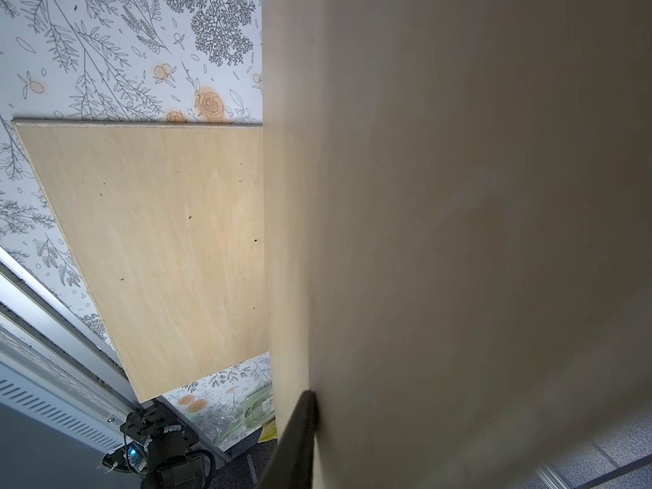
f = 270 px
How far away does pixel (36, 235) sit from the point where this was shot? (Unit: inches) 12.3 in
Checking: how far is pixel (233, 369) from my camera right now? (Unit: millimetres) 604 mm
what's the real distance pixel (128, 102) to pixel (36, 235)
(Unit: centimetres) 16.9 cm
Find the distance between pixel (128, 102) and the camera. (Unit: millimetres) 289 mm
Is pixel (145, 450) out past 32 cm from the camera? Yes
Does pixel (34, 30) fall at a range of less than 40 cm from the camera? Yes
